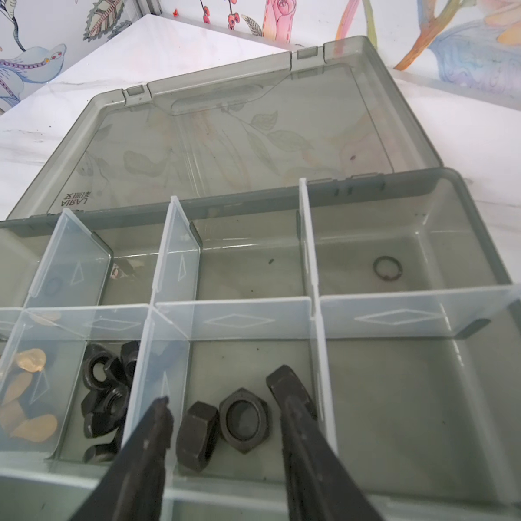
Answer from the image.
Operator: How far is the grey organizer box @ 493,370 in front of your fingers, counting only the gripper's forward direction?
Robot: Approximately 25 mm.
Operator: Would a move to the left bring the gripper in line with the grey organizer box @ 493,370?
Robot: nope
